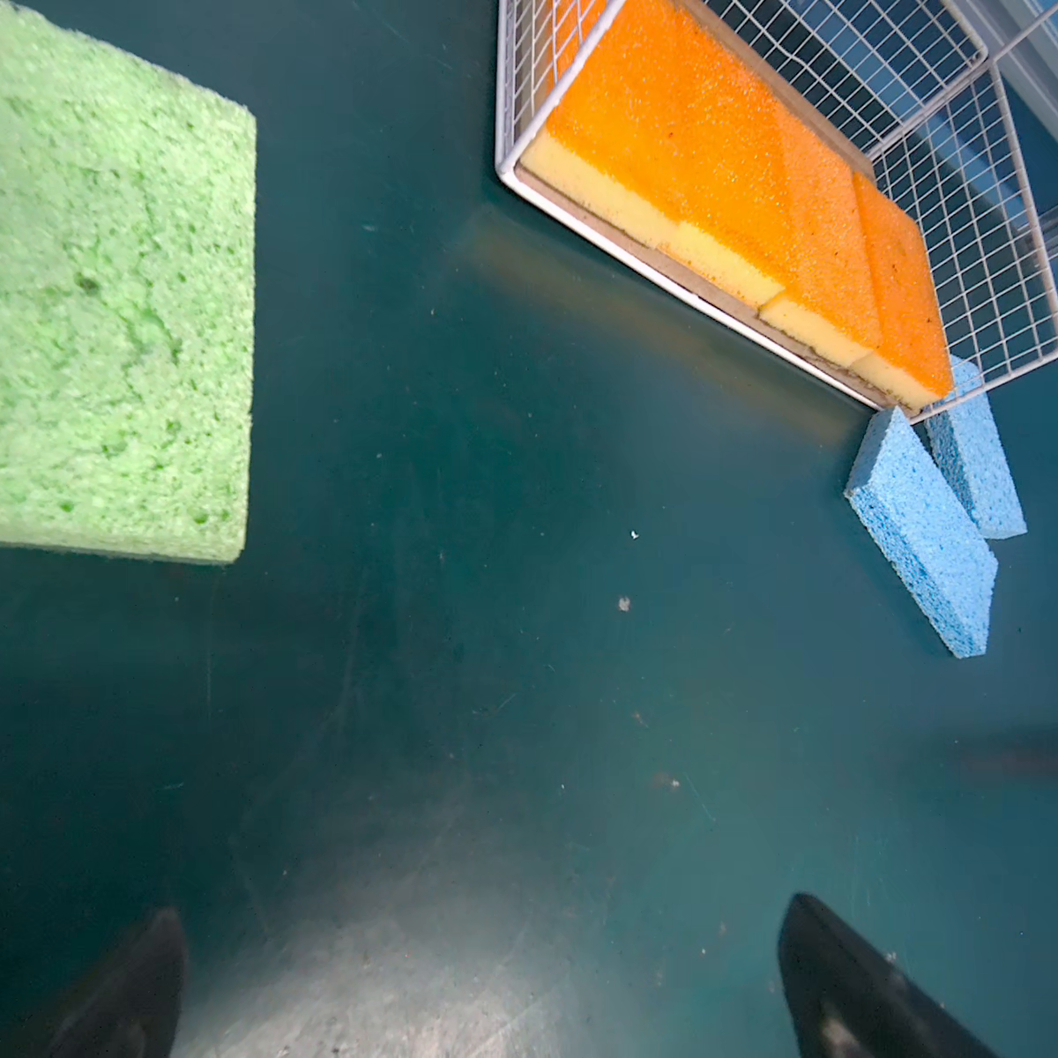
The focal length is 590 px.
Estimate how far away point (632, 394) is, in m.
0.242
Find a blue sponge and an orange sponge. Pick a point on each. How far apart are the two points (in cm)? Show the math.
Blue sponge: pixel (913, 516), depth ≈ 31.6 cm
Orange sponge: pixel (908, 365), depth ≈ 30.8 cm
Gap in the image plane ≈ 7.3 cm
Depth gap = 31.6 − 30.8 = 0.8 cm
Total distance = √(gap in the image plane² + depth gap²) = √(7.3² + 0.8²) = 7.3 cm
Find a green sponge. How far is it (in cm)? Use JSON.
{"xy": [44, 380], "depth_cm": 11.9}
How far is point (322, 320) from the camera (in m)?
0.177
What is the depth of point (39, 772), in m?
0.122
